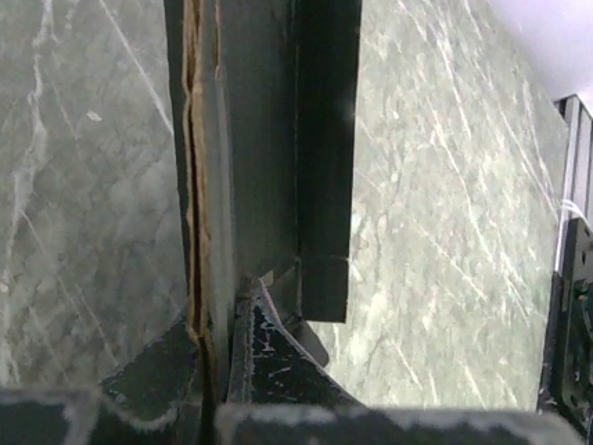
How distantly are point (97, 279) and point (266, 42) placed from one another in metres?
0.106

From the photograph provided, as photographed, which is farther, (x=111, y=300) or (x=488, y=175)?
(x=488, y=175)

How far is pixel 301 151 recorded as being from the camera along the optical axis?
23.5cm

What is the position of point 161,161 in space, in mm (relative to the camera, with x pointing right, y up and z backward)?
(-58, 26, -255)

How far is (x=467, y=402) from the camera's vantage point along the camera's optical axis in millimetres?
371

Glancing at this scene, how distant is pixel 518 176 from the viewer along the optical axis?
1.708 ft

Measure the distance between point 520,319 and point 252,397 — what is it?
0.413 m

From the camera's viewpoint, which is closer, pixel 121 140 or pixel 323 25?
pixel 323 25

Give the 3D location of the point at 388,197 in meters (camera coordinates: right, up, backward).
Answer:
(0.056, 0.015, -0.371)

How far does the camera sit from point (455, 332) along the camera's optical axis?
0.383 meters

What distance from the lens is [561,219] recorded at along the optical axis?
1.841 ft

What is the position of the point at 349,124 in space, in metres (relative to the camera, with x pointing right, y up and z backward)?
(0.020, 0.038, -0.230)

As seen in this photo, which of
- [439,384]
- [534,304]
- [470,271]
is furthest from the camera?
[534,304]

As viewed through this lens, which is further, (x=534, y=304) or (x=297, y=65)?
(x=534, y=304)

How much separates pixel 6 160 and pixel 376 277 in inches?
8.10

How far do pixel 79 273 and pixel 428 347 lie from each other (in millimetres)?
219

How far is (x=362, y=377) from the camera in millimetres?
310

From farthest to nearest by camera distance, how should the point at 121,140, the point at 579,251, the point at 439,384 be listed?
the point at 579,251 > the point at 439,384 > the point at 121,140

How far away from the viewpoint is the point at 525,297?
46.5cm

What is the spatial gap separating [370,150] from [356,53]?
0.503 feet

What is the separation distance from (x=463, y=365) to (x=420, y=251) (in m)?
0.075

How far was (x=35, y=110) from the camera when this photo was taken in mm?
220

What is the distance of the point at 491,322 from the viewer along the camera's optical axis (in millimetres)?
418
